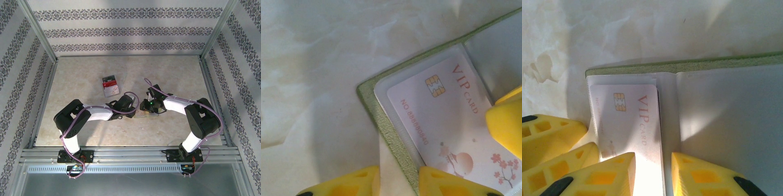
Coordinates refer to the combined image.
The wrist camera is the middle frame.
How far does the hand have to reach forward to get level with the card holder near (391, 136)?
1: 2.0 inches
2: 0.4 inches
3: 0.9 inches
2
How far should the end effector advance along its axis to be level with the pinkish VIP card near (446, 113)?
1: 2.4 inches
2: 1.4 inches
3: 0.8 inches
3
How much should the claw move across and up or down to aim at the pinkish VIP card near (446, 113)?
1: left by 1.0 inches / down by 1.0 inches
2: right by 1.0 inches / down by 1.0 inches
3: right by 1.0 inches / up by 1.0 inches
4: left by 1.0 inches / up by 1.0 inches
3
